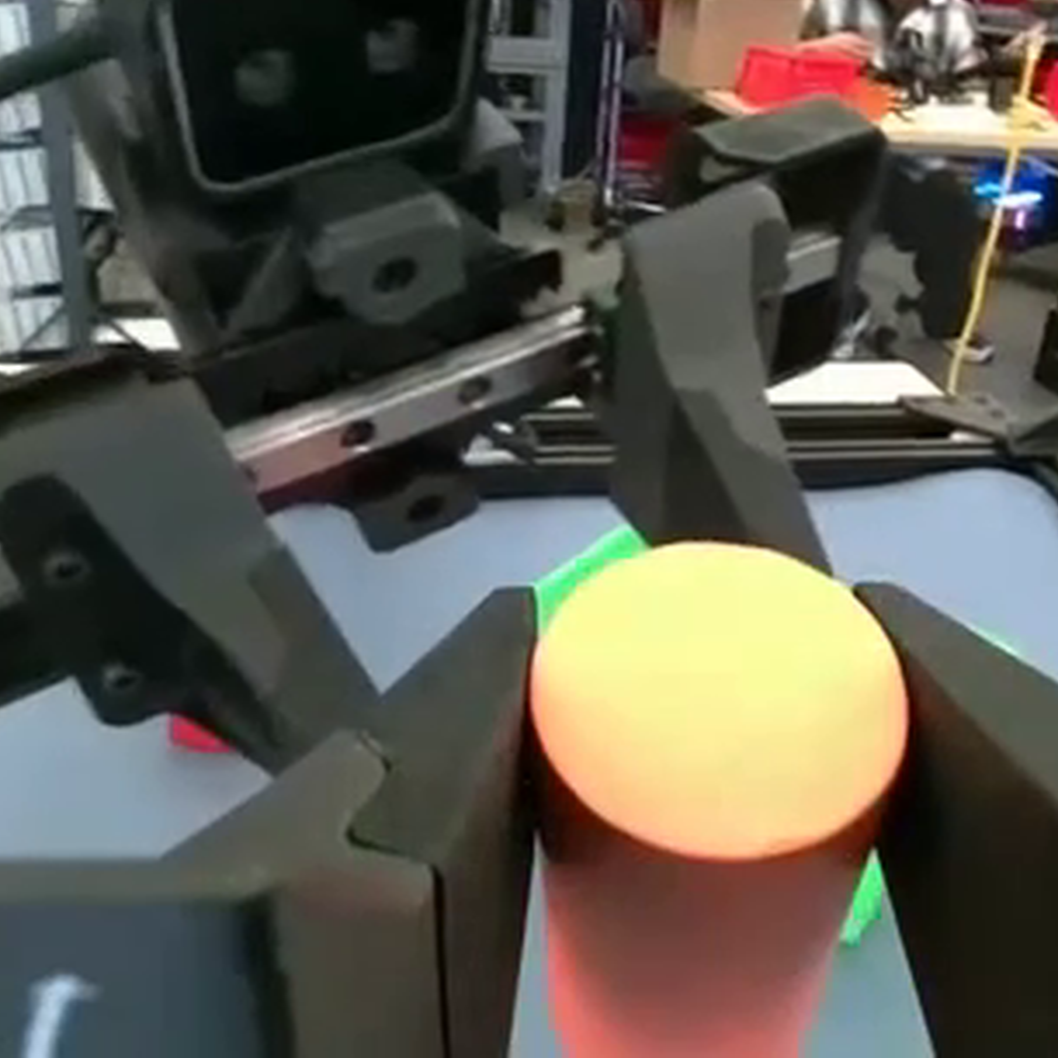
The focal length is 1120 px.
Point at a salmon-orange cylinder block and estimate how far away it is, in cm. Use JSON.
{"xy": [719, 692], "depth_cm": 8.2}
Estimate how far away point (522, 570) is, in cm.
49.9
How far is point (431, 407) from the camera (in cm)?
18.3
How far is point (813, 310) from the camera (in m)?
0.216
